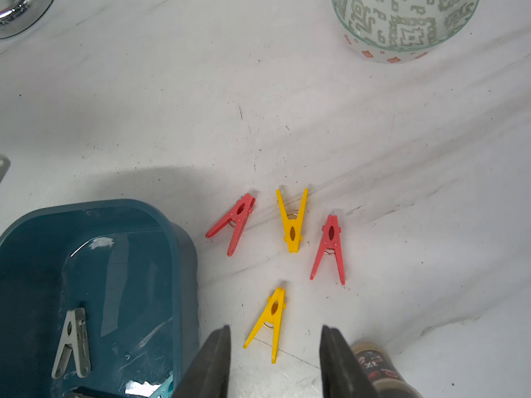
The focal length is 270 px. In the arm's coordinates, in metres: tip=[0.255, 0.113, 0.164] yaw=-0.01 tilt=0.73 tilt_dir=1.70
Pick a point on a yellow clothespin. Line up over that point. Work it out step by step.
Yellow clothespin: pixel (275, 304)
Spot straight below the gripper: (299, 298)
Offset right in the image ≈ -0.021 m
Offset up in the image ≈ -0.005 m
Image right, in the arm's axes = (cos(yaw), sin(yaw)) = (cos(-0.01), sin(-0.01)) = (1.000, -0.010)
Image up, in the arm's axes = (-sin(yaw), cos(yaw)) = (0.010, 1.000)
Move = offset right × image right + offset up × image up = -0.021 × (1.000, -0.010) + (-0.005) × (0.010, 1.000) = (-0.021, -0.005) m
Target = tip + move = (0.255, 0.113) + (-0.021, -0.005) = (0.234, 0.108) m
Distance to move = √((-0.021)² + (-0.005)²) = 0.022 m
Already lined up (within 0.02 m)? 0.022 ≥ 0.02, so no
